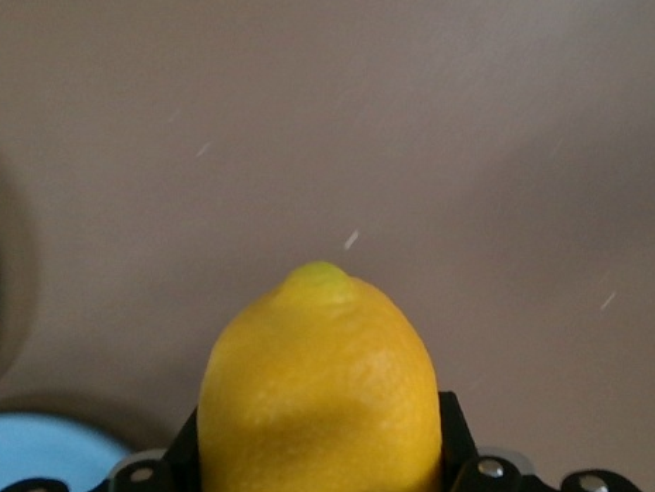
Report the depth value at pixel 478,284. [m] Approx. 0.326 metres.
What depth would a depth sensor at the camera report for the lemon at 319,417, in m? Approx. 0.110 metres.
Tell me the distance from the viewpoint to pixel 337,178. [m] Approx. 0.321 metres.
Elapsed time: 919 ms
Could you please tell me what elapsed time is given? 919 ms
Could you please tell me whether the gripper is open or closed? Partly open, around an object.
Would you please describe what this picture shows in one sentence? A yellow lemon with a slightly greenish tip sits between the black jaws of a gripper, above a plain brownish-grey surface, with part of a light blue round-edged object at the lower left.
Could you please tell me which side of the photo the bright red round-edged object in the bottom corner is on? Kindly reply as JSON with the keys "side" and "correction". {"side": "left", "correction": "The round-edged object in the bottom corner is light blue, not red."}
